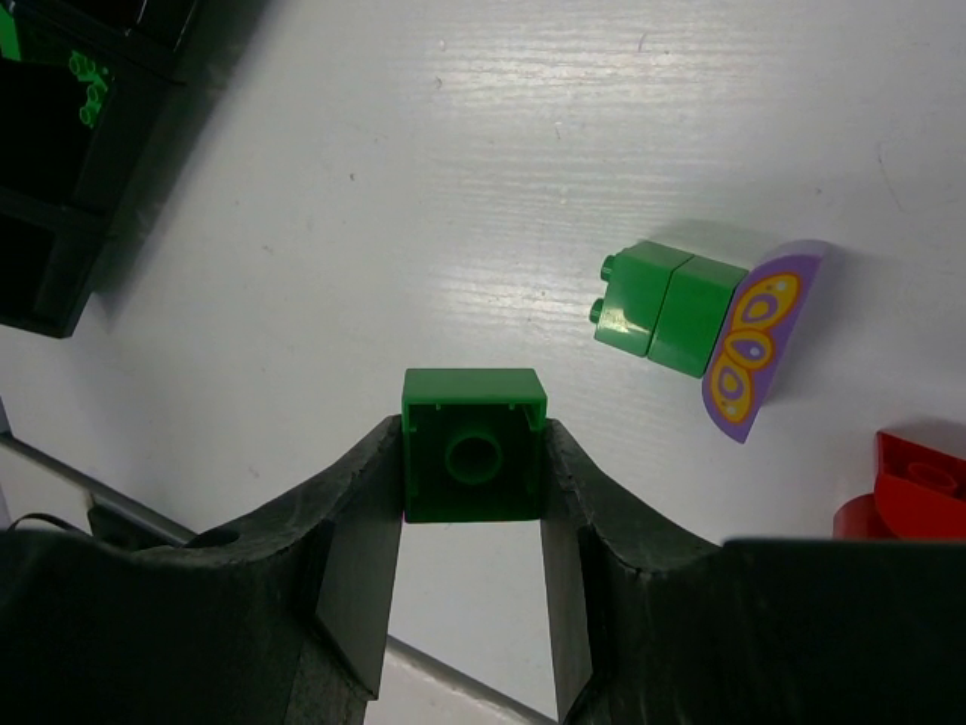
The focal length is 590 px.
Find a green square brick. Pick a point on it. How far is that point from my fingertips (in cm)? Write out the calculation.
Where the fingertips would meet: at (473, 433), depth ≈ 14.9 cm
Green square brick: at (474, 423), depth ≈ 13.4 cm
Ahead = object depth - fingertip depth = 13.4 - 14.9 = -1.5 cm
Right of the fingertips ≈ 0.1 cm
Down from the fingertips ≈ -0.4 cm
Total distance = √(ahead² + right² + down²) = √((-1.5)² + 0.1² + (-0.4)²) = 1.6 cm
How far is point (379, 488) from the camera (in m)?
0.111
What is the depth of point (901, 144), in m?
0.172
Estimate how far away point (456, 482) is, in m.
0.136
